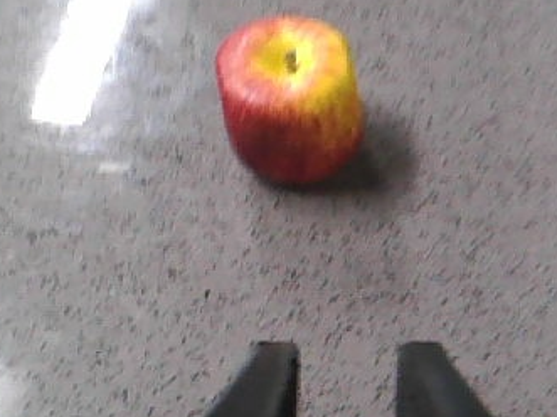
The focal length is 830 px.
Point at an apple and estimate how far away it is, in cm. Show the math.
Location: (286, 71)
Endpoints: (277, 17), (304, 183)
Apparent span = √((304 - 277)² + (183 - 17)²) = 168 px
Physical span ≈ 7.8 cm
Depth = focal length × physical span / apparent span = 830 × 7.8 / 168 = 38.5 cm
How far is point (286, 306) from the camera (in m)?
0.37
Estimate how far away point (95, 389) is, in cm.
34.0
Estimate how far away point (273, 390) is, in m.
0.10
